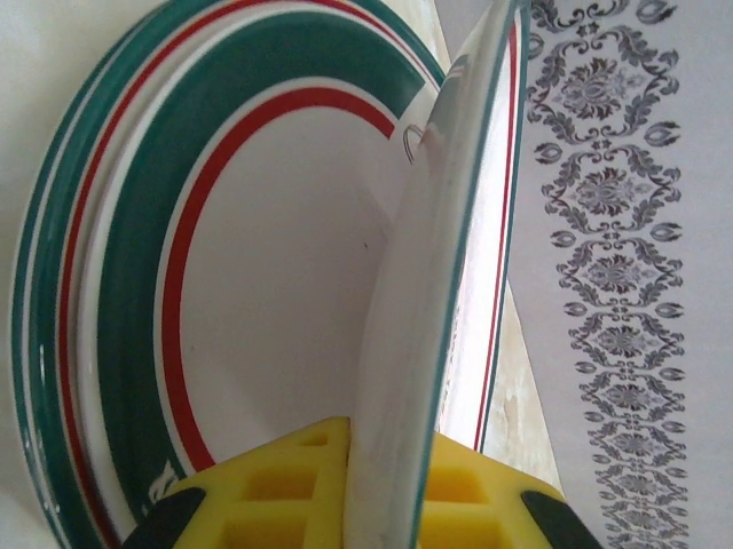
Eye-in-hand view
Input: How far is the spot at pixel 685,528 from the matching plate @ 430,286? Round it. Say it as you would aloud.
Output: fifty-one centimetres
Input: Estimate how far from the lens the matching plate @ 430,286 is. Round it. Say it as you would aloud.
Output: six centimetres
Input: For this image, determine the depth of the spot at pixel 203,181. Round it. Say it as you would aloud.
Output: twelve centimetres
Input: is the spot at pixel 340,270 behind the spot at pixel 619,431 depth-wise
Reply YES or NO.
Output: NO
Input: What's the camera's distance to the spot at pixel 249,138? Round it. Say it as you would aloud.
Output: thirteen centimetres
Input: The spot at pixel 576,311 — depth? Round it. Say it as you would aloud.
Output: thirty-two centimetres
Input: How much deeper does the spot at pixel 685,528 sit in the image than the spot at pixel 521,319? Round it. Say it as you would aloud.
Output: six centimetres
